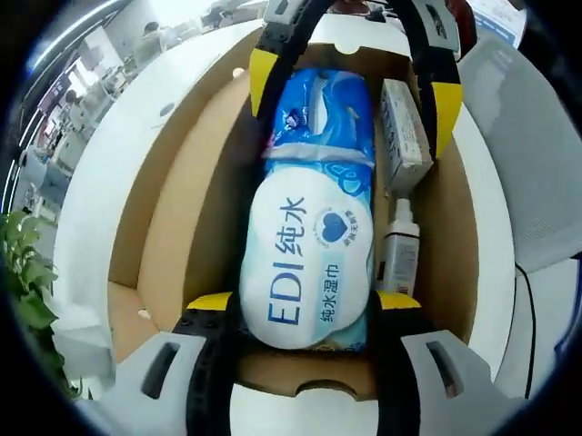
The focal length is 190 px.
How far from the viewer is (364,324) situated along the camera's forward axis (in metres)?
0.096

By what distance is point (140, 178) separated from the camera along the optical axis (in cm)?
16.8

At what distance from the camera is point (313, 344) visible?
93 millimetres

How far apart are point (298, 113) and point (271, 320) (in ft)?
0.516

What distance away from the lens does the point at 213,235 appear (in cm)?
10.2

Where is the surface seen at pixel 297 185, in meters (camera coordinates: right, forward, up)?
(-0.001, 0.117, 0.015)

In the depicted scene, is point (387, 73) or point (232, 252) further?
point (387, 73)

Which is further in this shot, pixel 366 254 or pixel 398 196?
pixel 398 196

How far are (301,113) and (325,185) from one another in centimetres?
7.9

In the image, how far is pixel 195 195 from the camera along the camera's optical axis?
0.341ft

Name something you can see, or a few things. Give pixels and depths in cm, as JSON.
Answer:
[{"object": "white-and-blue wet wipes pack", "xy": [308, 246], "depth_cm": 10.5}, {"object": "small white bottle", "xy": [397, 250], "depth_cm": 13.2}, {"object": "small white carton", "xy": [405, 132], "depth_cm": 13.0}, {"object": "open cardboard shoe box", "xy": [214, 182], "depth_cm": 10.1}, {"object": "darker blue wipes pack", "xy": [328, 113], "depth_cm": 14.6}]

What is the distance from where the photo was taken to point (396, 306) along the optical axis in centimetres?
8.0

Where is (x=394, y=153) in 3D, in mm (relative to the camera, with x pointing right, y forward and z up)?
(80, 144, 49)

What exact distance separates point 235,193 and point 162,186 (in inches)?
5.83

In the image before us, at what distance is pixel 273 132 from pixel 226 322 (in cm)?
14.6

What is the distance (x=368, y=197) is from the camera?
0.121 meters

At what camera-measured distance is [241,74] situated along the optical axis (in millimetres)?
195
